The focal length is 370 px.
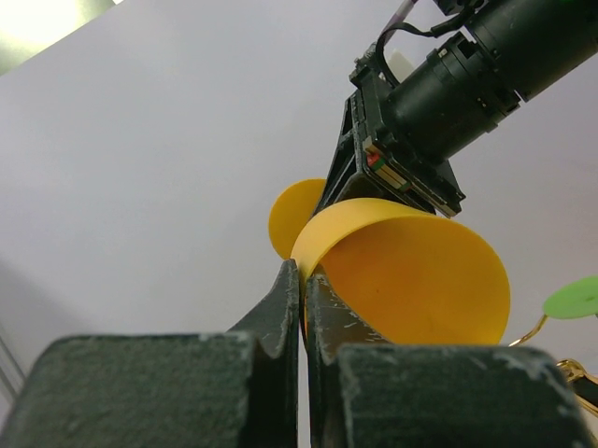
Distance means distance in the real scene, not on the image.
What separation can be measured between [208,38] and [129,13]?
0.145m

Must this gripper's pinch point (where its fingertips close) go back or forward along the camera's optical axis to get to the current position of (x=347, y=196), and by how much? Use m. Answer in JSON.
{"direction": "forward", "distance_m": 0.073}

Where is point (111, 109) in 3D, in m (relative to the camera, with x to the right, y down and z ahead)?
(-0.320, -0.192, 0.603)

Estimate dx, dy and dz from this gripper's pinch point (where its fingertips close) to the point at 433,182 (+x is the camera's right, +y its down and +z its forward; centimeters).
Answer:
(7.7, -4.5, 7.1)

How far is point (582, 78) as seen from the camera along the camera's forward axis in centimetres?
60.6

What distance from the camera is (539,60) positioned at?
0.589ft

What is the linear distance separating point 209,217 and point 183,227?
46 millimetres

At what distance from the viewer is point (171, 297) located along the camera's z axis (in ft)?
1.973

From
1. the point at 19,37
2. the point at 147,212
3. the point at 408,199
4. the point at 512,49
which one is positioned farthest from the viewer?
the point at 19,37

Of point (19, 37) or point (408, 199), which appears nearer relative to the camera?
point (408, 199)

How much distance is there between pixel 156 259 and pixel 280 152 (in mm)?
270

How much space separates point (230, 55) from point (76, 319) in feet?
1.664

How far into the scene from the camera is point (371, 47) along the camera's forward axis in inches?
10.50

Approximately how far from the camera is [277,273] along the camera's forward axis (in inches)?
23.75

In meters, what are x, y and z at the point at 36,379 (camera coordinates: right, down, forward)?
(-0.024, 0.014, 0.032)

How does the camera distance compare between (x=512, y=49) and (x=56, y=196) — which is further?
(x=56, y=196)

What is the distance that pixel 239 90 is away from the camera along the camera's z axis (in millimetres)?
601

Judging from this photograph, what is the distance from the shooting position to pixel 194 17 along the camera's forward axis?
606 millimetres

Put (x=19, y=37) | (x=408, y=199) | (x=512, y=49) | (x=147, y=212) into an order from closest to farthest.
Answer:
1. (x=512, y=49)
2. (x=408, y=199)
3. (x=147, y=212)
4. (x=19, y=37)

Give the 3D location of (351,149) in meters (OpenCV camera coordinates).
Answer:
(0.034, -0.053, 0.258)

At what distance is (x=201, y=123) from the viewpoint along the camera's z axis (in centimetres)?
60.1

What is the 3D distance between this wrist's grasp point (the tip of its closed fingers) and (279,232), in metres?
0.138

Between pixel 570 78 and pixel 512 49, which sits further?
pixel 570 78

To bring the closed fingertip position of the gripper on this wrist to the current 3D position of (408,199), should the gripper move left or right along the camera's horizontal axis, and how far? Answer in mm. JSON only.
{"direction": "right", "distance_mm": 63}

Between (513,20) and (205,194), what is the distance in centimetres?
50.2

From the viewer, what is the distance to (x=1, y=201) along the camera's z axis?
0.599 metres

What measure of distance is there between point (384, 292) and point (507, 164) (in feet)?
1.804
